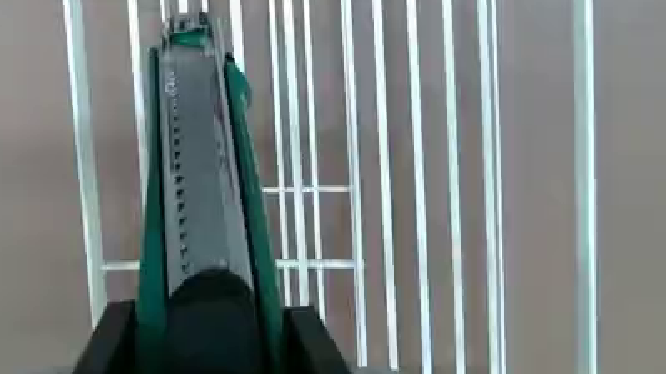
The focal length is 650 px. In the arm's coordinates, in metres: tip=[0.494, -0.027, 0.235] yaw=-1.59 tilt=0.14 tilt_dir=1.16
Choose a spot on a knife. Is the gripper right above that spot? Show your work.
Knife: pixel (196, 174)
Spot straight below the gripper: (220, 327)
Error right in the image: about -0.006 m
Error up in the image: about 0.038 m
Image right, in the arm's axes = (cos(yaw), sin(yaw)) = (cos(-1.59), sin(-1.59)) = (-0.019, -1.000)
Image up, in the arm's axes = (-sin(yaw), cos(yaw)) = (1.000, -0.019)
Move = error right * image right + error up * image up = -0.006 * (-0.019, -1.000) + 0.038 * (1.000, -0.019) = (0.038, 0.005) m
New position = tip + move = (0.494, -0.027) + (0.038, 0.005) = (0.532, -0.022) m
Distance to move = sqrt(0.038^2 + 0.005^2) = 0.038 m
Lined up (within 0.02 m)? 0.038 >= 0.02, so no
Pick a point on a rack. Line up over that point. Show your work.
Rack: pixel (454, 117)
Spot straight below the gripper: (220, 327)
Error right in the image: about 0.092 m
Error up in the image: about 0.031 m
Image right, in the arm's axes = (cos(yaw), sin(yaw)) = (cos(-1.59), sin(-1.59)) = (-0.019, -1.000)
Image up, in the arm's axes = (-sin(yaw), cos(yaw)) = (1.000, -0.019)
Move = error right * image right + error up * image up = 0.092 * (-0.019, -1.000) + 0.031 * (1.000, -0.019) = (0.029, -0.093) m
New position = tip + move = (0.494, -0.027) + (0.029, -0.093) = (0.523, -0.120) m
Distance to move = sqrt(0.029^2 + (-0.093)^2) = 0.097 m
Already lined up (within 0.02 m)? 0.097 >= 0.02, so no
